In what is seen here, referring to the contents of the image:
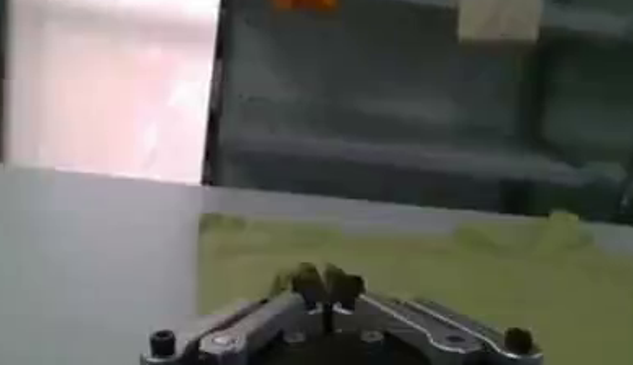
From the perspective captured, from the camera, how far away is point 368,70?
1541 millimetres

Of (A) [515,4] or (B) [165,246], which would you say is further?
(A) [515,4]

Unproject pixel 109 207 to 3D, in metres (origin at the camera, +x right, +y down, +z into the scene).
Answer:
(-0.206, 0.025, 0.527)

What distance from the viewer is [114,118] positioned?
1.697 meters

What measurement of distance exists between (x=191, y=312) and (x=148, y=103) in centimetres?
142.8

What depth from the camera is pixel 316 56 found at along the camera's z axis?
1505mm

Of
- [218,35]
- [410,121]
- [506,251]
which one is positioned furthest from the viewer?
[410,121]

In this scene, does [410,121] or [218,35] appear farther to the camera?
[410,121]

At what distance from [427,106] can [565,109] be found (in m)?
0.420

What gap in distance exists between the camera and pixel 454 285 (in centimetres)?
48.5

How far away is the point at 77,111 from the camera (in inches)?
66.21

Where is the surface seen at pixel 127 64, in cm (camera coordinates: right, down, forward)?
(-59.7, -37.3, 164.8)

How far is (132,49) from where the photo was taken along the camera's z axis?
64.37 inches

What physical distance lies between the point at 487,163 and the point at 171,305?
1.041 m

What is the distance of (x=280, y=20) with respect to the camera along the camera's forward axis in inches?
57.40

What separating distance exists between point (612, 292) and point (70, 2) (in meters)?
1.617

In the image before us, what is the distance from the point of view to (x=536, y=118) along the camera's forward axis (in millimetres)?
1625

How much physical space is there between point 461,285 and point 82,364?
318 mm

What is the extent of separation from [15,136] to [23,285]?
1540mm

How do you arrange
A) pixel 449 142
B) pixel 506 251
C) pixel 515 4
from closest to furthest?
pixel 506 251 → pixel 515 4 → pixel 449 142

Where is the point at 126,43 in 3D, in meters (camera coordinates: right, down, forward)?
(-0.596, -0.435, 1.627)

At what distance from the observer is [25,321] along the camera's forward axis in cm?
33.7

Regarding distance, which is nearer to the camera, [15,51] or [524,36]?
[524,36]
